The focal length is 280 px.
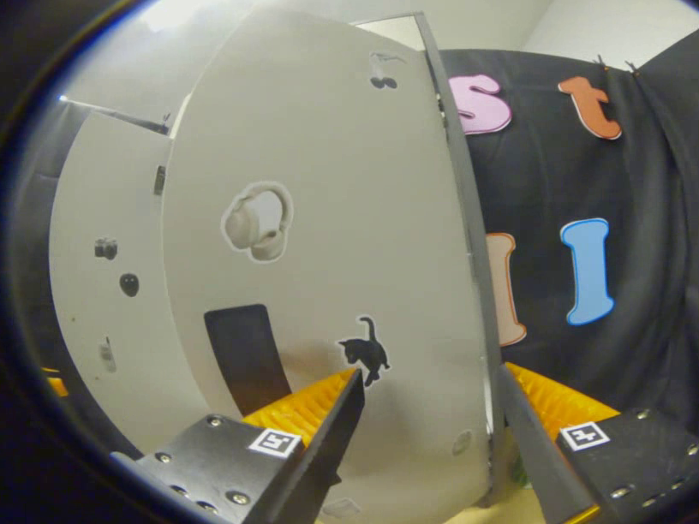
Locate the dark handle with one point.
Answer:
(249, 357)

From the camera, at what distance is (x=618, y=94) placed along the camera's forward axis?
40.9 cm

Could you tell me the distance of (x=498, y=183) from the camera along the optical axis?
0.574 m

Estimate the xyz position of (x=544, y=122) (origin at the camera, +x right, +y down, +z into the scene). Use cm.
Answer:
(50.2, -44.7, 52.0)

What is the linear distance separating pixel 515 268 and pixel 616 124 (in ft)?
2.164

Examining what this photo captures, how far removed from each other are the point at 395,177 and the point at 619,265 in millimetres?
737

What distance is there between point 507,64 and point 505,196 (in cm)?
53.7

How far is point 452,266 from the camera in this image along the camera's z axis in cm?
24.5

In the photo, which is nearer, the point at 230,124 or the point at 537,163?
the point at 230,124

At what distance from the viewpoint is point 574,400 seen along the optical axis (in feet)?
0.235

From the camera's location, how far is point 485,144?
1.893 ft

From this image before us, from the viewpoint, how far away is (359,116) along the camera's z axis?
208mm

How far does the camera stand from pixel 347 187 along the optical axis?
19.7 cm

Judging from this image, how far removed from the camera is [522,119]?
0.539 m

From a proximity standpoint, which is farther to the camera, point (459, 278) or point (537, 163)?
point (537, 163)

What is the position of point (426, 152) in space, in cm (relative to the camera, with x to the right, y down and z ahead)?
(7.1, -12.3, 24.4)

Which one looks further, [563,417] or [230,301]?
[230,301]

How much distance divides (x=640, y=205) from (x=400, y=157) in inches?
31.49
